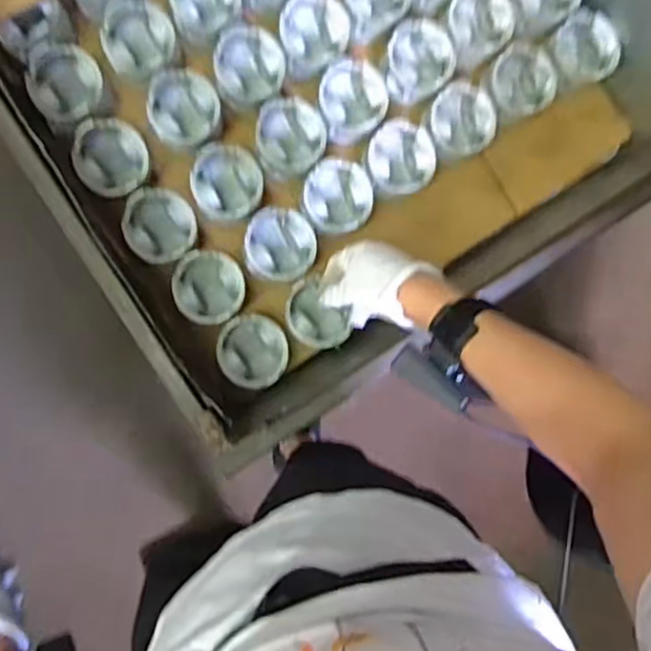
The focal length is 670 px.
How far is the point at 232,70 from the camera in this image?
86.0cm

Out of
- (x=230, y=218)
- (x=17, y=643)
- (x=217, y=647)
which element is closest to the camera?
(x=217, y=647)

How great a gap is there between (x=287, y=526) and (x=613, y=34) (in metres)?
0.807

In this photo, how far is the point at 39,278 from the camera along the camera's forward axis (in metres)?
1.339

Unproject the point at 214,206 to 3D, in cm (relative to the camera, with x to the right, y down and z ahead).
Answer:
(-14.2, -15.2, 85.1)

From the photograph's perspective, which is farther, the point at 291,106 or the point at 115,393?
the point at 115,393

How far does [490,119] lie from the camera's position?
2.953 feet

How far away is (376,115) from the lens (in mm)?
878

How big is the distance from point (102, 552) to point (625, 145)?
1172mm

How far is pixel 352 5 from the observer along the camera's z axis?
872mm

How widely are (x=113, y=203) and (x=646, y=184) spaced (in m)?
0.645

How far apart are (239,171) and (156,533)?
805mm

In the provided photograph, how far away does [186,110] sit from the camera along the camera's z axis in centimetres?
86.7

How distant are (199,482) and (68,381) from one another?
1.116 feet

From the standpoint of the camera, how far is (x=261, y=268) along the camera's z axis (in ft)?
2.832

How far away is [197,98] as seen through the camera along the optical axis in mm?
864

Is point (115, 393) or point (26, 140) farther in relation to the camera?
point (115, 393)

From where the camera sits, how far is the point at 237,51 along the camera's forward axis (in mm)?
862

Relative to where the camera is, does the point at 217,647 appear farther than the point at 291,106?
No

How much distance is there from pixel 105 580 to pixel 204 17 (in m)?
1.013

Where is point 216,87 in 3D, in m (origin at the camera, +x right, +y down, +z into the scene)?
(-0.142, -0.309, 0.864)

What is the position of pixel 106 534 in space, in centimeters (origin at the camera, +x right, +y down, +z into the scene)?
(-43.1, 41.1, 131.4)

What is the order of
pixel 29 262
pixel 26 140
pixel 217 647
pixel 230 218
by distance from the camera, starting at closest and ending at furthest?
pixel 217 647
pixel 26 140
pixel 230 218
pixel 29 262
